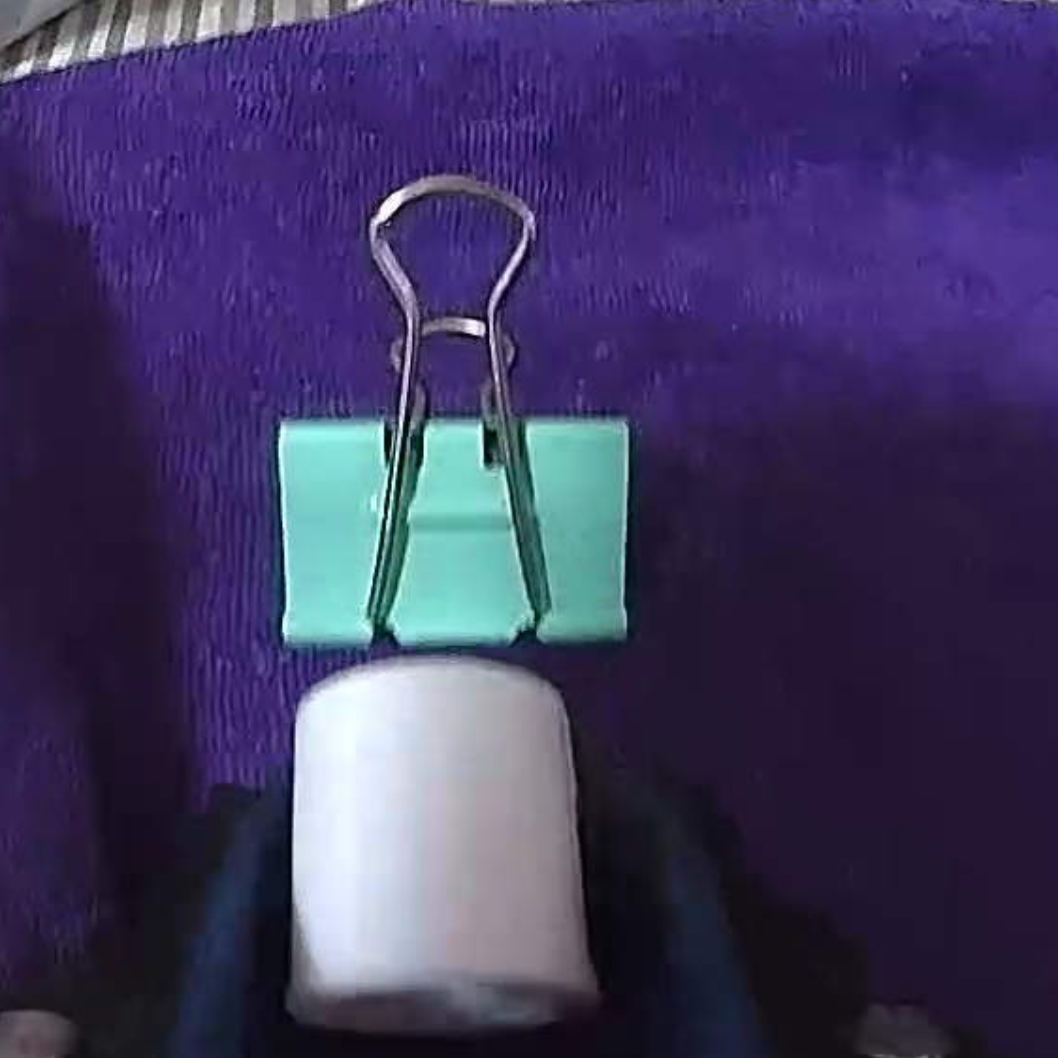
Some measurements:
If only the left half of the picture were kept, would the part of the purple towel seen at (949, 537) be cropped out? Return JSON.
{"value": "yes"}

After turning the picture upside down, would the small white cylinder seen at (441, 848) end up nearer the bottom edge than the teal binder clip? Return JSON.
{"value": "no"}

